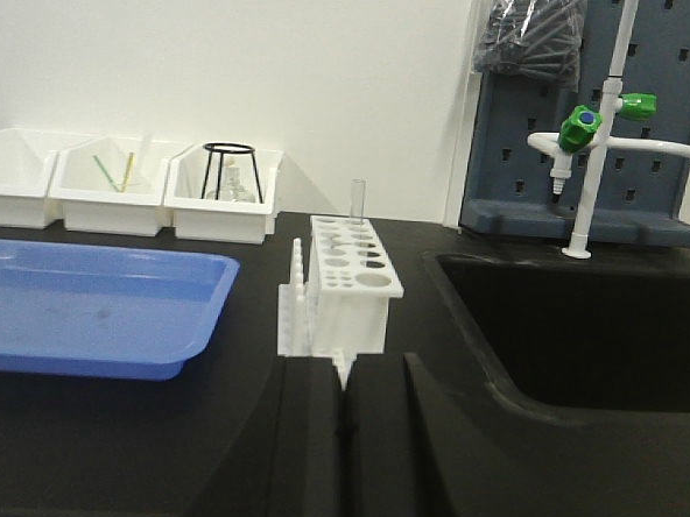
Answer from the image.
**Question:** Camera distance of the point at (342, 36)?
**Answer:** 98.3 cm from the camera.

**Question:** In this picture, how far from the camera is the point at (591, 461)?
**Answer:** The point at (591, 461) sits about 44.3 cm away.

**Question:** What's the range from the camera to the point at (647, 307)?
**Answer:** It's roughly 92.5 cm from the lens.

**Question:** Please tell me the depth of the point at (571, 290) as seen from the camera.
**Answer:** About 91.2 cm.

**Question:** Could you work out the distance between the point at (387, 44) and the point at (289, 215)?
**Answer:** ~34.4 cm

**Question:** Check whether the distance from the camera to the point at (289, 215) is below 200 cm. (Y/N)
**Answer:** Y

